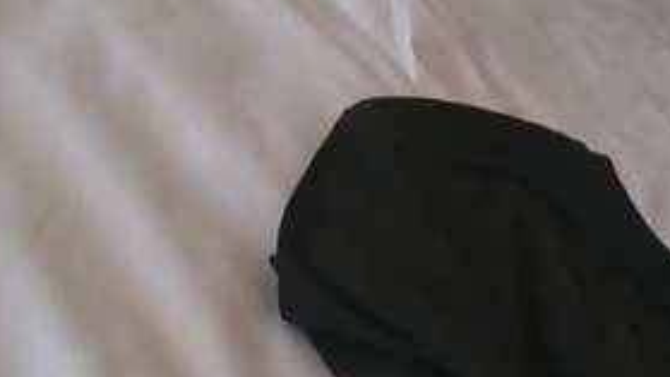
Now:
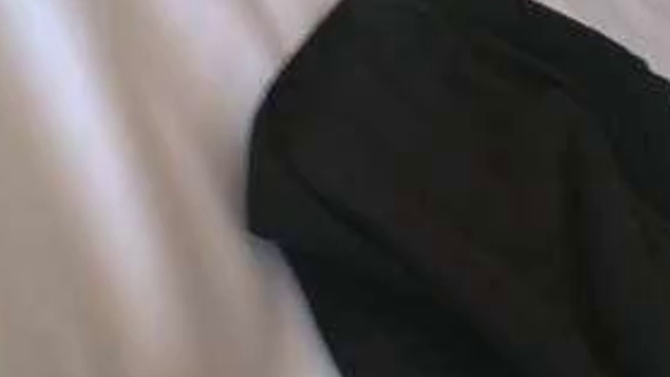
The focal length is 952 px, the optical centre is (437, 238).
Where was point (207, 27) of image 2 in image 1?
[225, 175]
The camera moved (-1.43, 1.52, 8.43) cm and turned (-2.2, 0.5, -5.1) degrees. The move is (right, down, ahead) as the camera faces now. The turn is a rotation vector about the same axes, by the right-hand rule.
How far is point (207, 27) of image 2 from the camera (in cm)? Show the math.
Same point in image 1: (225, 175)
Lens distortion: small
Without the rotation = (225, 175) rotated by (2.2, -0.5, 5.1) degrees = (224, 119)
Shift in y = 119 - 27 = 92 px
Pixels from centre = 119 - 238 = -119 px
Depth = (focal length * move down - pixels from centre * move ahead) / shift = (952 * 1.52 - (-119) * 8.43) / 92 = (1447.04 - (-1003.17)) / 92 = 2450.21 / 92 = 26.6 cm
